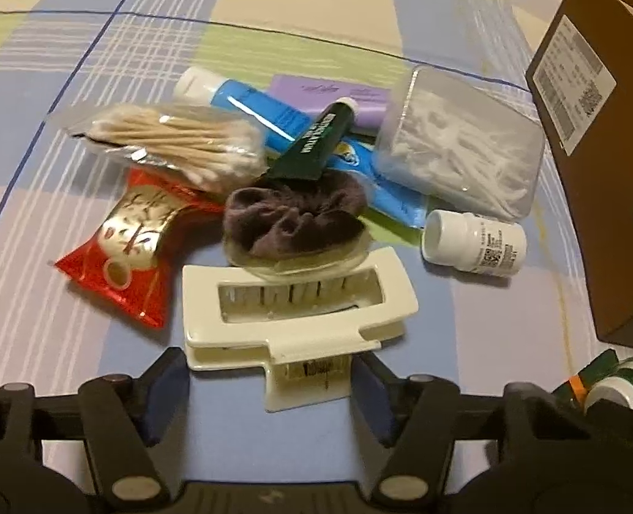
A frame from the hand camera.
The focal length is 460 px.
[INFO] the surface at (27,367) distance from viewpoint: 150 mm
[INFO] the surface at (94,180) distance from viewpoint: 201 mm
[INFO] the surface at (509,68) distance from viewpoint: 340 mm
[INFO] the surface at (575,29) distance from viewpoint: 261 mm
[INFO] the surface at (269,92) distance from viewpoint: 255 mm
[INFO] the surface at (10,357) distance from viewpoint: 150 mm
